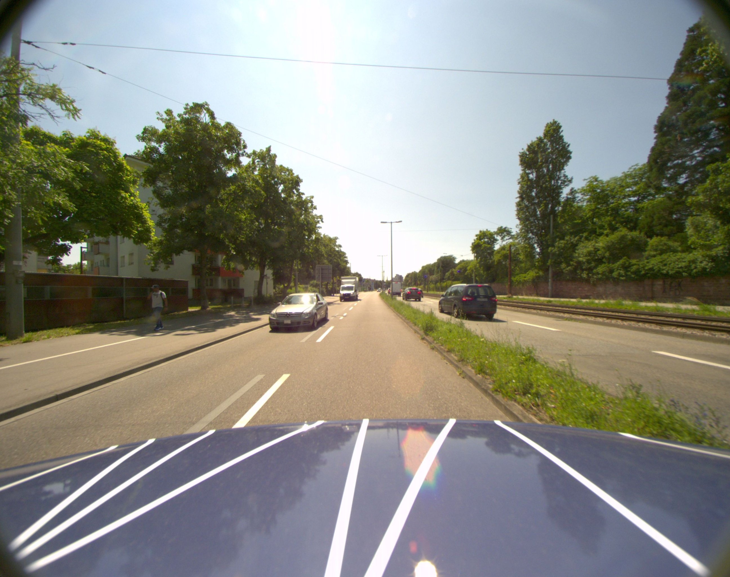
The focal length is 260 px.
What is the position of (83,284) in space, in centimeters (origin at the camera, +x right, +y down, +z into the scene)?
(-1268, -28, 1149)

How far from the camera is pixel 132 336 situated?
878cm

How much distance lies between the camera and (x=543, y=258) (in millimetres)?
32817

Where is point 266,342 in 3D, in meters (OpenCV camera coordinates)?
(-3.25, 1.65, 8.36)

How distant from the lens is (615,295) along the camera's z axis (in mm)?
23977

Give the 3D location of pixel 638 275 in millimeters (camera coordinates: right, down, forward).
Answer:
(22502, -1312, 21239)

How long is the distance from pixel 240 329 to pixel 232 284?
25716 mm

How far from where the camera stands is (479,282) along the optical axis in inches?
2308

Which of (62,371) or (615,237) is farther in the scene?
(615,237)

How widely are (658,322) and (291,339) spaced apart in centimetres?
1661

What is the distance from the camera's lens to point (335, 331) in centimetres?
1017

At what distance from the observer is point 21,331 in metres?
7.85

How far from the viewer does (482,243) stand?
49843 mm

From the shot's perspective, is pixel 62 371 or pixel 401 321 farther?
pixel 401 321

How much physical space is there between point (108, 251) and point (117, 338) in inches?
1219

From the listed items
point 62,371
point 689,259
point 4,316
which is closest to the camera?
point 62,371

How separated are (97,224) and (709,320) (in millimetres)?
33382

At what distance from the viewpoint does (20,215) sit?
6604 mm

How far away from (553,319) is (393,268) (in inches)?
644

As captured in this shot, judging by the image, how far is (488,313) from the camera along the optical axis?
10.7 m

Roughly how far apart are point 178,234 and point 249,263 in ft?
19.8

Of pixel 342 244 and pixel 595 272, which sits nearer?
pixel 595 272

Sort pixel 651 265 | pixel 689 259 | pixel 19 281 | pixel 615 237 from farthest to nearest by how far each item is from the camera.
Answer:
pixel 615 237
pixel 651 265
pixel 689 259
pixel 19 281
